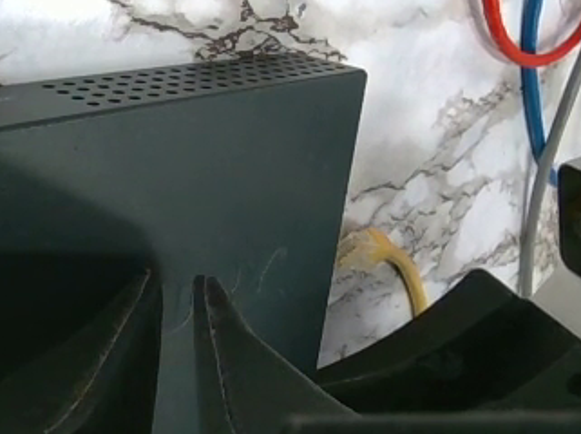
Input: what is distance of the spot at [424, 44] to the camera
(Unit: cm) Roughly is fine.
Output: Approx. 26cm.
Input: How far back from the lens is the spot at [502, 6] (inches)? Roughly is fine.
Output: Approx. 12in.
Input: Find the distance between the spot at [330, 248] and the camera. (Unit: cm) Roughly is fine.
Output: Approx. 21cm.
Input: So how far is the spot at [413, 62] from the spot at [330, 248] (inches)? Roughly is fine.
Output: Approx. 4in.
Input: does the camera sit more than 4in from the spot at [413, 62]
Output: Yes.
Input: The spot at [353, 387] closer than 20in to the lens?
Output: Yes.
